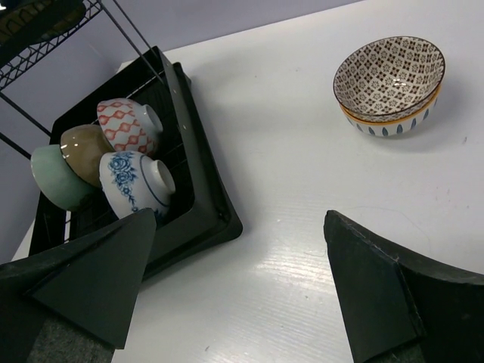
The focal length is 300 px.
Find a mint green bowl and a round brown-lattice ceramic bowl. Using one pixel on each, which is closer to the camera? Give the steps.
Mint green bowl: at (56, 179), depth ≈ 44.1 cm
Round brown-lattice ceramic bowl: at (392, 76), depth ≈ 38.0 cm
Compare the depths: 38.0 < 44.1
Answer: round brown-lattice ceramic bowl
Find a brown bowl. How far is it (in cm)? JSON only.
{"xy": [85, 144], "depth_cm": 44.1}
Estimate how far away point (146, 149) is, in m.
0.447
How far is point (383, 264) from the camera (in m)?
0.083
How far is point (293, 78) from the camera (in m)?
0.503
